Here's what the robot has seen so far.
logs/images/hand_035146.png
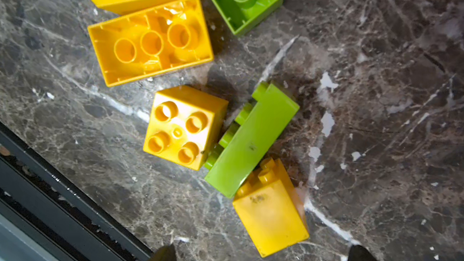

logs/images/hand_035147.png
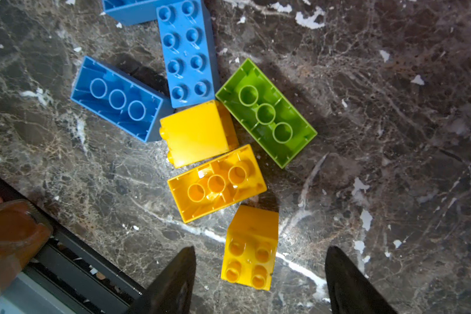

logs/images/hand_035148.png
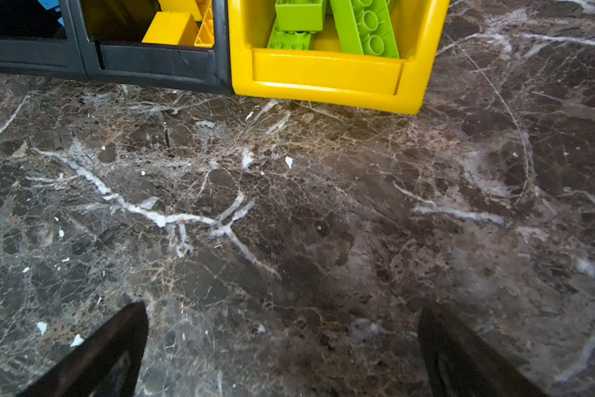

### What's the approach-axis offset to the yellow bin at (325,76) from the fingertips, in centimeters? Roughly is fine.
11 centimeters

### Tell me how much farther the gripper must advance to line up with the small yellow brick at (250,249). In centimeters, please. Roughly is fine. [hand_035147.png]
2 centimeters

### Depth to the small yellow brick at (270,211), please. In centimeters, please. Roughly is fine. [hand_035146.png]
14 centimeters

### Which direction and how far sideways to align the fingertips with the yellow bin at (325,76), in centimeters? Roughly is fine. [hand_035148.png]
3 centimeters right

